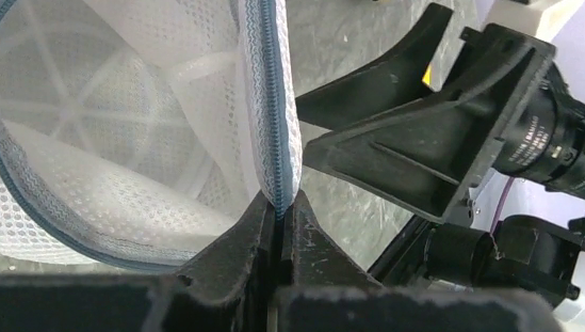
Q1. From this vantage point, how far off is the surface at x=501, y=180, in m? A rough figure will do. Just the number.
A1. 0.65

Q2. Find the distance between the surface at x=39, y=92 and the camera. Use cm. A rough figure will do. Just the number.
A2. 24

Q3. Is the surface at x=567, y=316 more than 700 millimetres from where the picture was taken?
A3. No

